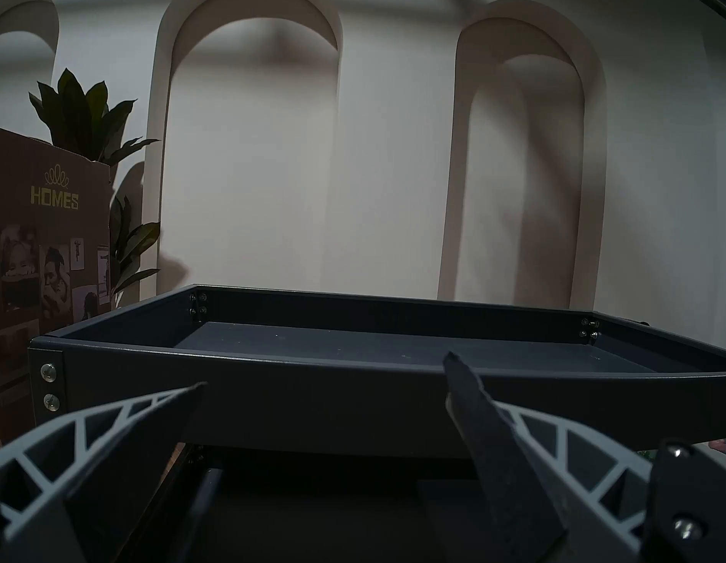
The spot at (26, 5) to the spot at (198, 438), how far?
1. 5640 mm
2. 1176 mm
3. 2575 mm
3
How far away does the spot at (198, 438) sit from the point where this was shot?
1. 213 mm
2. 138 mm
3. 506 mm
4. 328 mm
1
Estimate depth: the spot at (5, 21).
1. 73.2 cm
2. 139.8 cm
2
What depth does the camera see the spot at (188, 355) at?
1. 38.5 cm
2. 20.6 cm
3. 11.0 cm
2
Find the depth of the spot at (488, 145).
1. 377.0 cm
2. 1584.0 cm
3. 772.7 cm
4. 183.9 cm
4
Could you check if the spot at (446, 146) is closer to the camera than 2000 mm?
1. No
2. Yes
2
